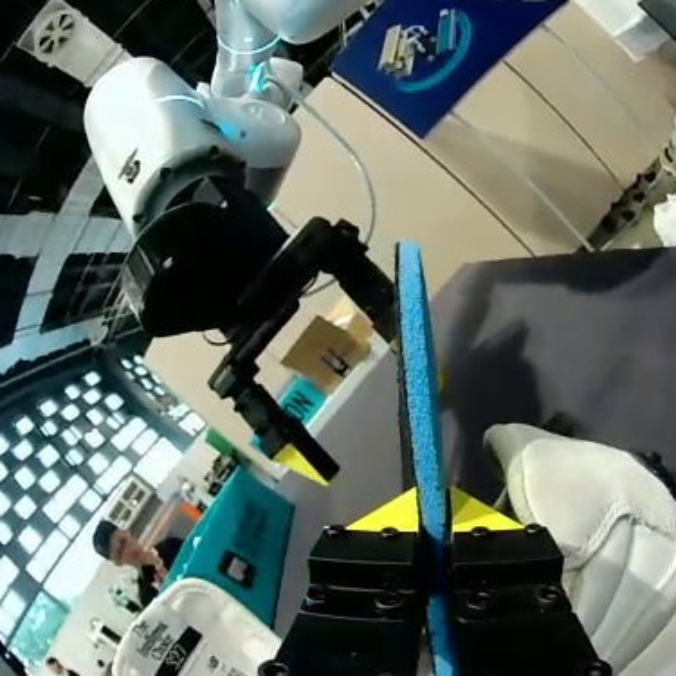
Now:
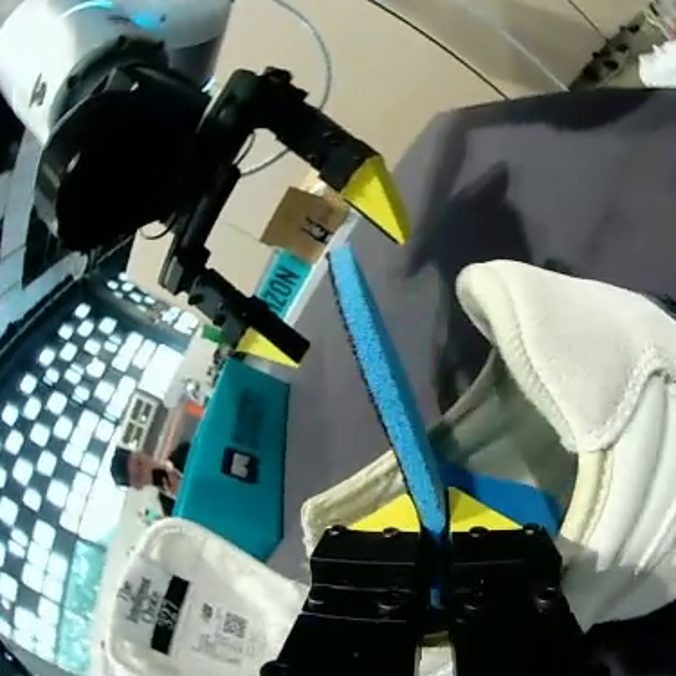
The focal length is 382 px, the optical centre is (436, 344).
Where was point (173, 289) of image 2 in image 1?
[222, 393]
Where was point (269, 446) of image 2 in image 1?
[268, 558]
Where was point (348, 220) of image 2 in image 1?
[368, 358]
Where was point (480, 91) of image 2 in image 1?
[505, 241]
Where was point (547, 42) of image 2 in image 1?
[569, 193]
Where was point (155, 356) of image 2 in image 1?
[156, 446]
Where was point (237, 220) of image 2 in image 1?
hidden
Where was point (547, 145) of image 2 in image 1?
[563, 305]
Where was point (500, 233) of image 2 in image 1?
[515, 387]
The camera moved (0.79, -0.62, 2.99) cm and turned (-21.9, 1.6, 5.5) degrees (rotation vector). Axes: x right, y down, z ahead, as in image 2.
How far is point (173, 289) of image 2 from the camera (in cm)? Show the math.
In image 1: (222, 393)
Lens distortion: too large to triangulate
Depth by eye ≈ 17.5 cm
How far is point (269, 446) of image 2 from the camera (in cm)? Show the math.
In image 1: (268, 558)
Lens distortion: too large to triangulate
Depth by eye ≈ 55.4 cm
